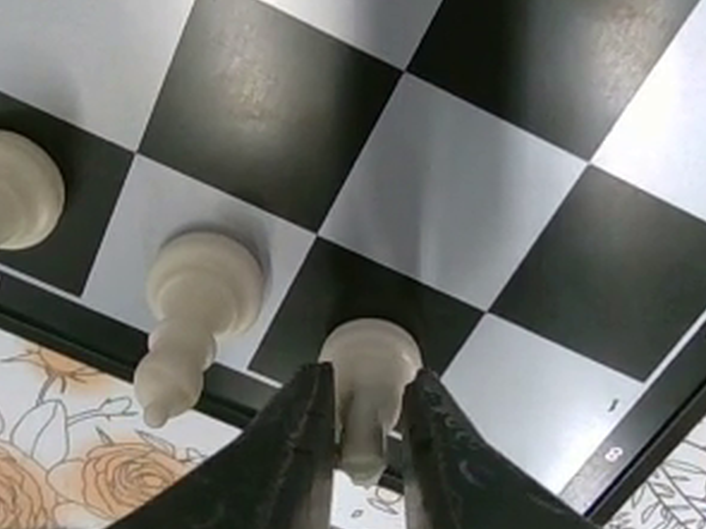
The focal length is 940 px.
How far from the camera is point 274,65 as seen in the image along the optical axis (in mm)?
138

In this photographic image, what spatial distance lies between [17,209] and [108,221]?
0.053ft

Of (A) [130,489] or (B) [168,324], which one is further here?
(A) [130,489]

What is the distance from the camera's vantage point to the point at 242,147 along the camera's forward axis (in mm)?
146

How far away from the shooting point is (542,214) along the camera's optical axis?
0.481 feet

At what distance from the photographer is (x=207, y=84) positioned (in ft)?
0.462

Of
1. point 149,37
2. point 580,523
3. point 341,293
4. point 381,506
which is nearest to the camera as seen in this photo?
point 580,523

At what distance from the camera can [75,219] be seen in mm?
156

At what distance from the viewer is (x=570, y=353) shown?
0.160 metres

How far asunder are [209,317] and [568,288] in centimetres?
5.9

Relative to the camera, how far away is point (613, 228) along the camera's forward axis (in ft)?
0.482

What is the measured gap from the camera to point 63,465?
0.210 meters

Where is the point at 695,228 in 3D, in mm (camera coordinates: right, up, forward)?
(54, 6, 145)

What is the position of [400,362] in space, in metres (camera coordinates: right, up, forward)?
(0.008, -0.016, 0.156)

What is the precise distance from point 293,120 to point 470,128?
0.027 metres

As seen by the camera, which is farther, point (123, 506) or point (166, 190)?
point (123, 506)

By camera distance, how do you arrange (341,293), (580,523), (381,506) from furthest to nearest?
1. (381,506)
2. (341,293)
3. (580,523)

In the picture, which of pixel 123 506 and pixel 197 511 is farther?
pixel 123 506

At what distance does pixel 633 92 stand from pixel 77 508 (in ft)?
0.514

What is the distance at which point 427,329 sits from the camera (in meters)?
0.161

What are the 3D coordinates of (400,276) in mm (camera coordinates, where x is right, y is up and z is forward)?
(8, -2, 156)

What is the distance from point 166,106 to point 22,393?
3.45 inches
